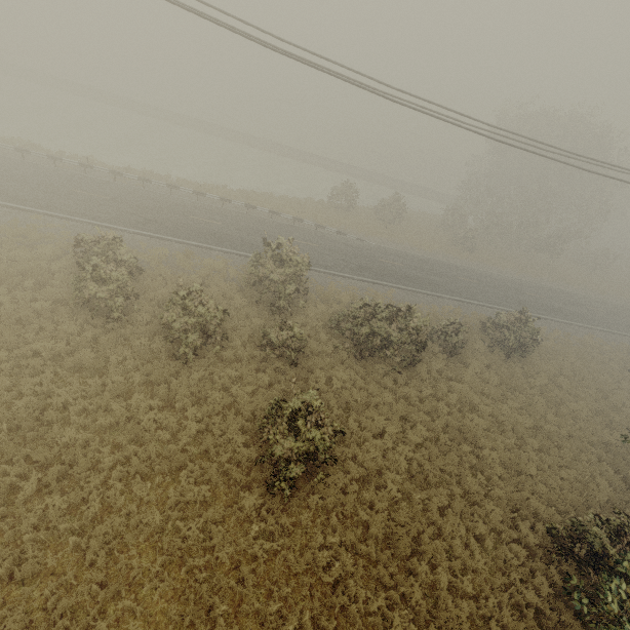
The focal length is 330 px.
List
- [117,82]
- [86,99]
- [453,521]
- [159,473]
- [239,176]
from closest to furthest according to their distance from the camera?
1. [159,473]
2. [453,521]
3. [239,176]
4. [86,99]
5. [117,82]

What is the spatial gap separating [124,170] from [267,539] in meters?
29.2

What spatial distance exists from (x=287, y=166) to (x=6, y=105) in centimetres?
3169

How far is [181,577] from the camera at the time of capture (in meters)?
8.08

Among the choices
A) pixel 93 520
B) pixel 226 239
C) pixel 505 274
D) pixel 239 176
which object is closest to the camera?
pixel 93 520

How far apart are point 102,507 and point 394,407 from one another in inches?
418

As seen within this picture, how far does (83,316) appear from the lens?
43.8 feet

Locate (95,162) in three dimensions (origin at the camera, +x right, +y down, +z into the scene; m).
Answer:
(-17.62, -12.27, 26.15)

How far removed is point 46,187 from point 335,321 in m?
20.4

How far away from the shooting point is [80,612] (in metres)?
7.15

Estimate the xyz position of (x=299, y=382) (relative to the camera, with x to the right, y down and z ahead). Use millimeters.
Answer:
(-694, 2903, 14249)

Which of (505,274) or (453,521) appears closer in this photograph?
(453,521)

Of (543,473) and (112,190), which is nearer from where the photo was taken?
(543,473)

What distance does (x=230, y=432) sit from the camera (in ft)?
36.6

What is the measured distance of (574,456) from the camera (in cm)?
1503

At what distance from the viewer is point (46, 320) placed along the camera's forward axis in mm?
12737
